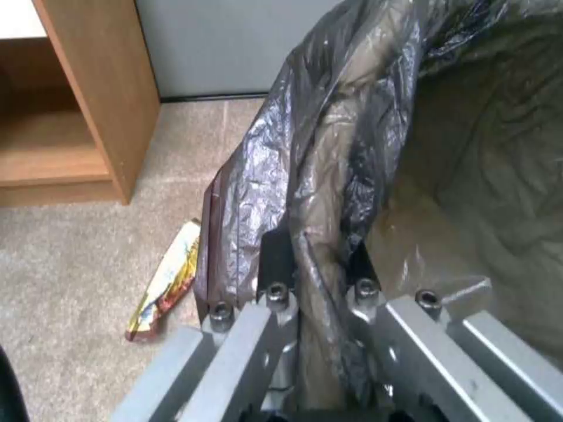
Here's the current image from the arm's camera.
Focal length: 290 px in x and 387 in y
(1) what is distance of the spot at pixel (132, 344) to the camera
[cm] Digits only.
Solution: 49.5
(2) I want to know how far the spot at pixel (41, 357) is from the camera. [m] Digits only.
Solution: 0.474
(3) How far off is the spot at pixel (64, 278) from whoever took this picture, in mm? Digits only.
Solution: 561
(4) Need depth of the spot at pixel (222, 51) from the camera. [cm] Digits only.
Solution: 80.1
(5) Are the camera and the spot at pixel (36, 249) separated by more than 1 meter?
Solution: No
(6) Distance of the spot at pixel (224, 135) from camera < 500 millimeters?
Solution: No
